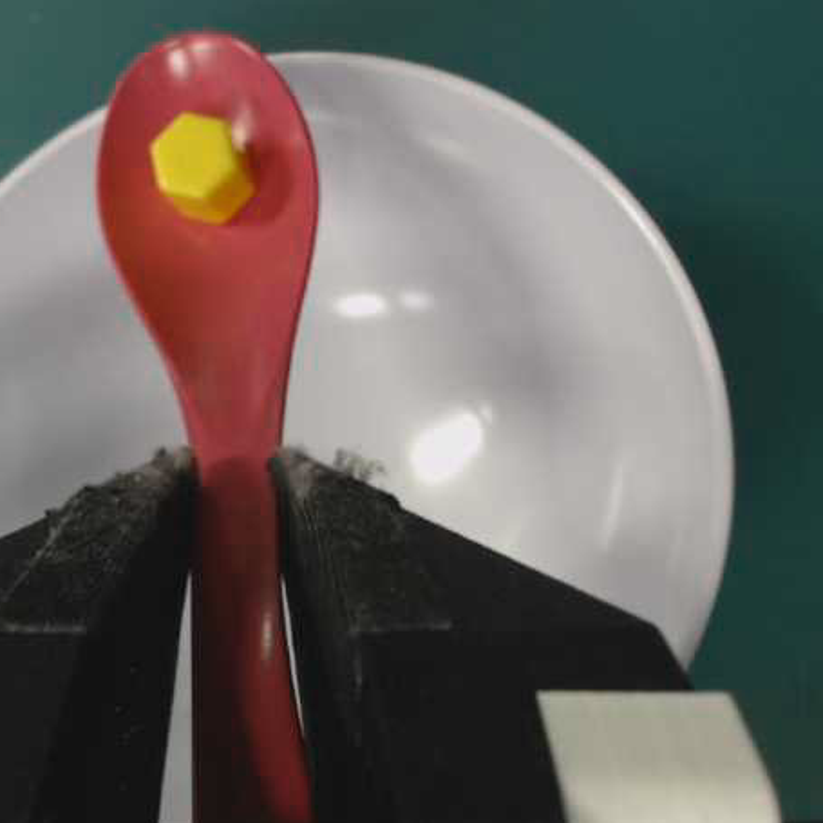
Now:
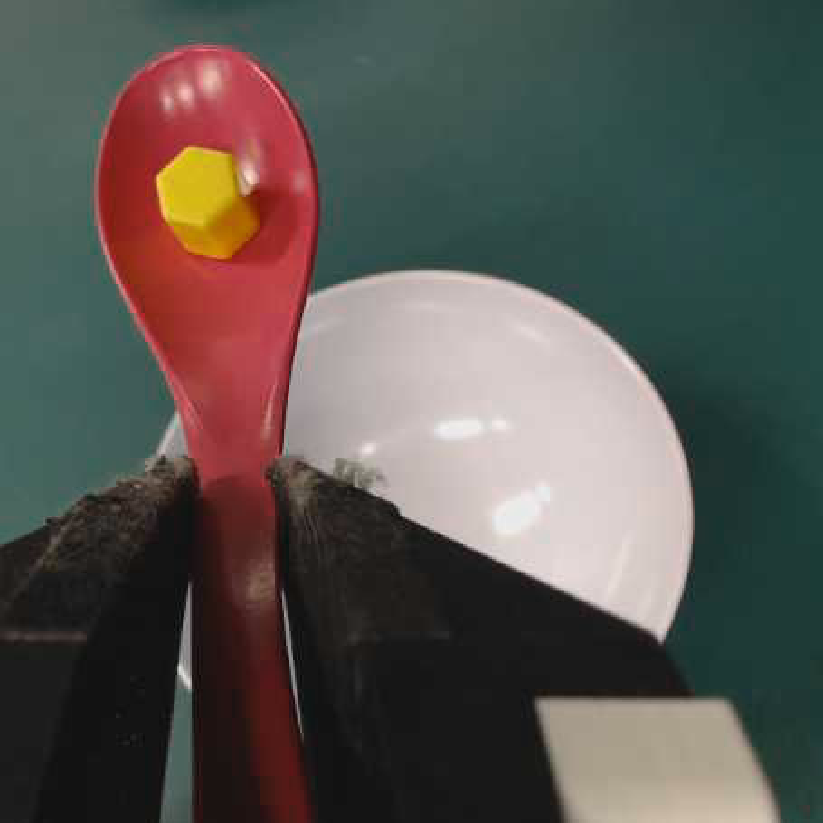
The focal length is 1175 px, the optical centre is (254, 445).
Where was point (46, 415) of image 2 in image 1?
out of view
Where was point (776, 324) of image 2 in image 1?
[811, 129]
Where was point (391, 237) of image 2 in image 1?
[261, 34]
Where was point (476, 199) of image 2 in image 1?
out of view
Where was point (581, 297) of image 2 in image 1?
[532, 105]
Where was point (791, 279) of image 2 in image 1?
out of view
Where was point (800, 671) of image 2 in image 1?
out of view
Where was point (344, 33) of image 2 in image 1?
out of view
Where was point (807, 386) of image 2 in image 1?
out of view
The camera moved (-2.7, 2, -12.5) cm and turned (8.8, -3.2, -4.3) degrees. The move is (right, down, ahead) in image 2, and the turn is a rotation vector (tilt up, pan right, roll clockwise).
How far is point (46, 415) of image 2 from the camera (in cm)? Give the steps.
Same point in image 1: out of view, so can't triangulate
Depth by eye ≈ 47.5 cm
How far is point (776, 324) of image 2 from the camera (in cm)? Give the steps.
Same point in image 1: (811, 129)
Lens distortion: small
Without the rotation = (811, 129) rotated by (-8.8, 3.2, 4.3) degrees = (893, 355)
Shift in x = 893 - 776 = 117 px
Pixels from centre = 893 - 254 = 639 px
Depth = (focal length · move right - pixels from centre · move ahead) / shift = (1175 · (-2.7) - 639 · (-12.5)) / 117 = (-3172.5 - (-7987.5)) / 117 = 4815 / 117 = 41.2 cm
